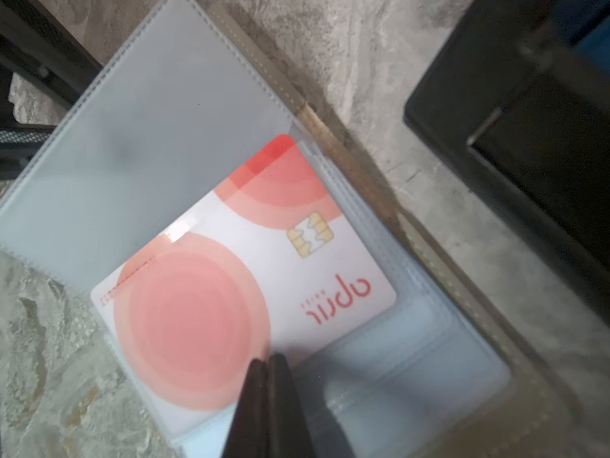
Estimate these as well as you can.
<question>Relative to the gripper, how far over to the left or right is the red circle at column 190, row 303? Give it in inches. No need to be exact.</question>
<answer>From here, 1 in to the left.</answer>
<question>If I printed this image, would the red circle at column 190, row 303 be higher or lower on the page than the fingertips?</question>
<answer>The red circle at column 190, row 303 is higher in the image.</answer>
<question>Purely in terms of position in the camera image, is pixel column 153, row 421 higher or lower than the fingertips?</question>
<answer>In the camera image, pixel column 153, row 421 appears lower than the fingertips.</answer>
